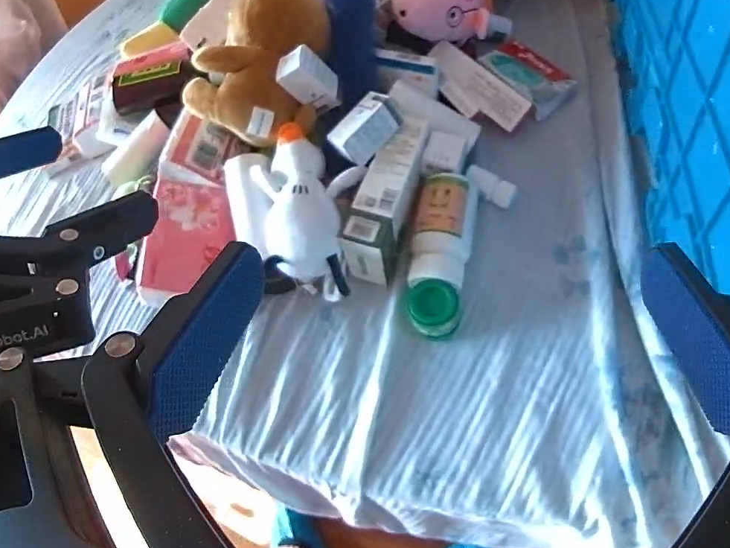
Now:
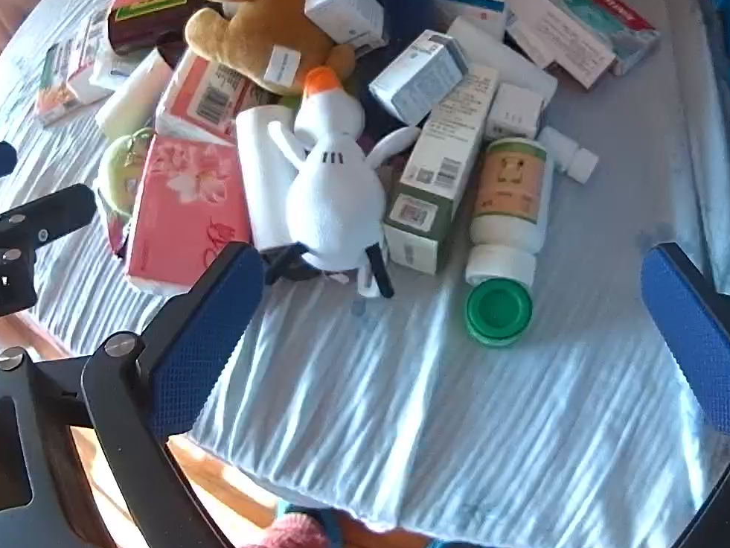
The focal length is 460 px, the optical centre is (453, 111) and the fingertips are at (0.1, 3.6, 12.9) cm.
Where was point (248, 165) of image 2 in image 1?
[234, 201]
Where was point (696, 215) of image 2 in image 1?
[605, 228]
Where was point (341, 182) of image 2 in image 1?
[307, 207]
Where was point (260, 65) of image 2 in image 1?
[243, 122]
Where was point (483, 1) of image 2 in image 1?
[417, 67]
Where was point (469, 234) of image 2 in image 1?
[409, 249]
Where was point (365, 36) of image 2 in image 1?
[323, 98]
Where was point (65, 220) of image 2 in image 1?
[125, 233]
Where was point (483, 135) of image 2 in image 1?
[419, 171]
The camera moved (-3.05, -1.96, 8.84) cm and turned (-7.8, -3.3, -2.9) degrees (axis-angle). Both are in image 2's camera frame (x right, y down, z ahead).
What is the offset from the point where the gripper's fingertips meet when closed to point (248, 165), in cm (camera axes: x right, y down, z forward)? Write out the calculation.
Same point in image 1: (234, 201)
Lens distortion: too large to triangulate
Depth by eye: about 29.6 cm
Right of the camera: about -14.3 cm
Down from the camera: about 3.8 cm
Offset = (right, down, depth) - fingertips = (-14.3, 3.8, 29.6) - (0.1, 3.6, 12.9) = (-14.4, 0.2, 16.7) cm
Between the fingers? no
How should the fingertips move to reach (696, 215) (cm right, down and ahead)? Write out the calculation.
Same point in image 1: (605, 228)
Lens distortion: too large to triangulate
Depth by eye: about 31.6 cm
Right of the camera: about 19.0 cm
Down from the camera: about 8.1 cm
Offset = (right, down, depth) - fingertips = (19.0, 8.1, 31.6) - (0.1, 3.6, 12.9) = (18.9, 4.5, 18.7) cm
Between the fingers? no
